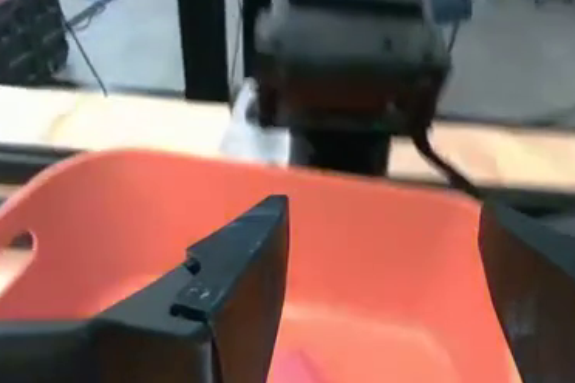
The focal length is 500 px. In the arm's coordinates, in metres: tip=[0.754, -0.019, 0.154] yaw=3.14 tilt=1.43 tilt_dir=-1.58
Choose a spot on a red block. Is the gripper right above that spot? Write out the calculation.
Red block: pixel (317, 379)
Where the gripper would land: below the image
Gap right in the image ≈ -0.018 m
Gap up in the image ≈ 0.054 m
Image right, in the arm's axes = (cos(yaw), sin(yaw)) = (cos(3.14), sin(3.14)) = (-1.000, 0.002)
Image up, in the arm's axes = (-sin(yaw), cos(yaw)) = (-0.002, -1.000)
Move = gap right · image right + gap up · image up = -0.018 · (-1.000, 0.002) + 0.054 · (-0.002, -1.000) = (0.018, -0.054) m
Target = tip + move = (0.754, -0.019) + (0.018, -0.054) = (0.772, -0.073) m
Distance to move = √(0.018² + (-0.054)²) = 0.057 m
Lined up (within 0.02 m)? 0.057 ≥ 0.02, so no
